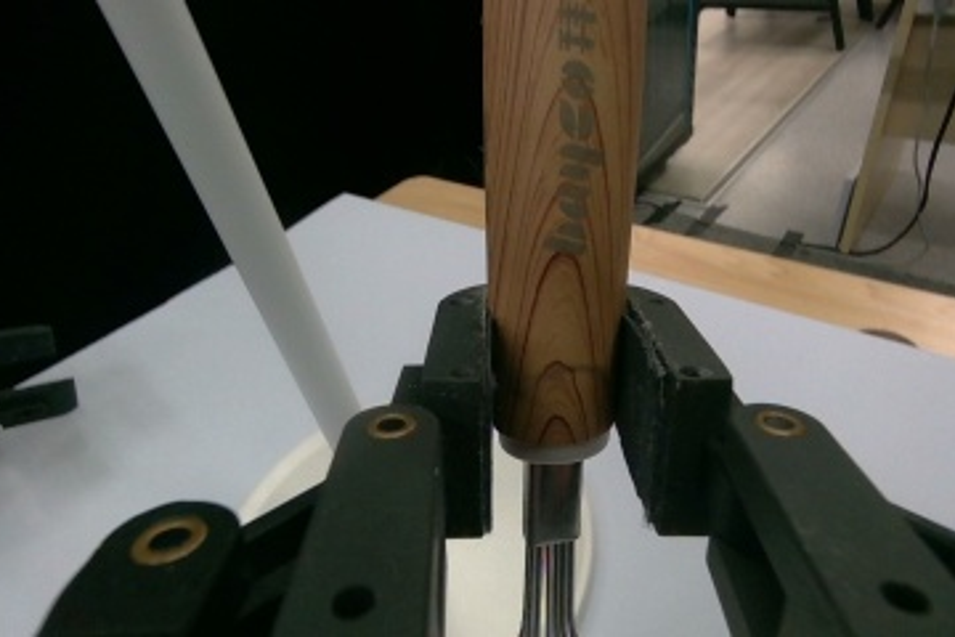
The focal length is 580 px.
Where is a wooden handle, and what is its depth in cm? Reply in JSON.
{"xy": [563, 46], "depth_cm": 7.9}
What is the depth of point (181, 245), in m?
1.18
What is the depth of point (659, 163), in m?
2.14
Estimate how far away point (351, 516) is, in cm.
5.7
